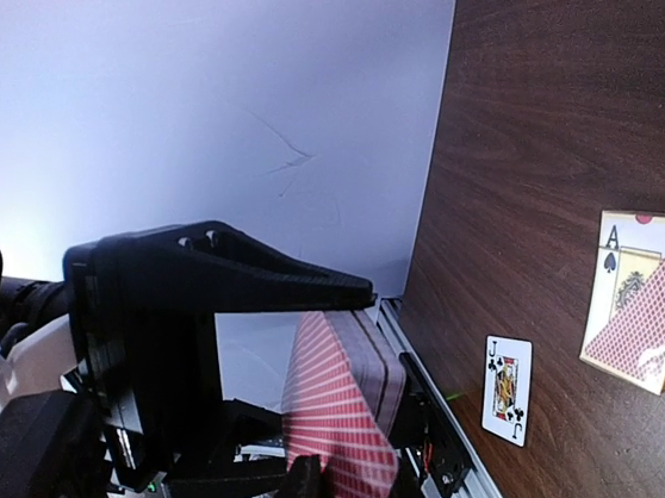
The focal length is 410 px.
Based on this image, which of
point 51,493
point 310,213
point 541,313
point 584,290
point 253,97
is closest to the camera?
point 51,493

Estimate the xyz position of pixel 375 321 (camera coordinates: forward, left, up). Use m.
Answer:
(0.642, -0.070, -0.116)

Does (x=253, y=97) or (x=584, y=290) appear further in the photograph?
(x=253, y=97)

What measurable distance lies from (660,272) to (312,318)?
0.175 metres

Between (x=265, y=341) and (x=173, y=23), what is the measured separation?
1.568 feet

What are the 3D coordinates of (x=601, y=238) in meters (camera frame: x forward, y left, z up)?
(0.201, -0.157, 0.007)

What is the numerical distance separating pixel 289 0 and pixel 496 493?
576mm

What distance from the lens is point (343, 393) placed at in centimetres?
8.9

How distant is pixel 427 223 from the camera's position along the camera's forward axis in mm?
487

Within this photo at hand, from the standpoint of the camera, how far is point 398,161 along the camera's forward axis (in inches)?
20.82

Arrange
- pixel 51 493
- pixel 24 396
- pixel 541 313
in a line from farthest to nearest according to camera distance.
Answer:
1. pixel 541 313
2. pixel 24 396
3. pixel 51 493

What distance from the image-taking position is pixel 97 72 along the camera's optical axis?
0.425m

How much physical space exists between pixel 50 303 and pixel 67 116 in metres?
0.429

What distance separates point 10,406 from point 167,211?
0.475 m

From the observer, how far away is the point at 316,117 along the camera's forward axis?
496mm

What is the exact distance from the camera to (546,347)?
268 mm

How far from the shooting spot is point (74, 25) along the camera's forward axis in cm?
39.2

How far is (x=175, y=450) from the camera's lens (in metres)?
0.141

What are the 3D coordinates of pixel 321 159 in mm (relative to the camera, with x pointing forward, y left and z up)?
(519, 15, 117)

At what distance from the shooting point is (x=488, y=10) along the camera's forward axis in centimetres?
34.4

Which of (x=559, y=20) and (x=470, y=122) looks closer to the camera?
(x=559, y=20)

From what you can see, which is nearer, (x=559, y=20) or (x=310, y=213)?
(x=559, y=20)

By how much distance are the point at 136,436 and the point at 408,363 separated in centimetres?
41.2
